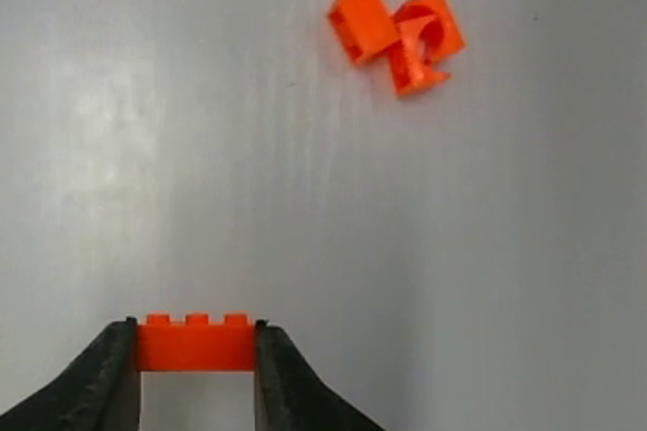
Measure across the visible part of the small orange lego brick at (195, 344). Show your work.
Real size: about 1.2 cm
Edges: (195, 313), (195, 370)
Size in pixels = 370 - 313 = 57 px
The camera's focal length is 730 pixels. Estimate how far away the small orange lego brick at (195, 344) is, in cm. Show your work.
Distance = focal length * real size / size in pixels = 730 * 1.2 / 57 = 15.4 cm
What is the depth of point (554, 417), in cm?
19.1
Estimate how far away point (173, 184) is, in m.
0.18
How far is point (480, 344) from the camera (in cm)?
18.9
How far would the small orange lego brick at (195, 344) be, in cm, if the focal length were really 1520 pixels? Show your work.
Distance = focal length * real size / size in pixels = 1520 * 1.2 / 57 = 32.0 cm
